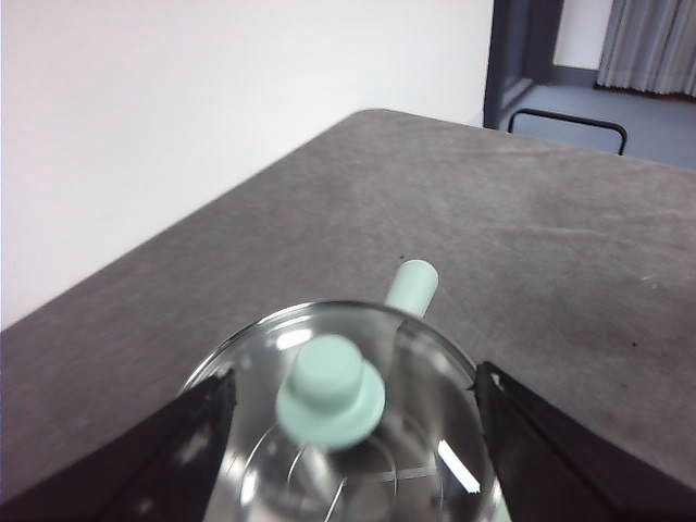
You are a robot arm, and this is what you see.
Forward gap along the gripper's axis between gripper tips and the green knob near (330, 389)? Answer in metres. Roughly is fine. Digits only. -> 0.07
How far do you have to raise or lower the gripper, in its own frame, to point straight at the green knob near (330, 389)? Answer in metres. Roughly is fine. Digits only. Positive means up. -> -0.05
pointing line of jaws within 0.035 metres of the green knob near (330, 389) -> No
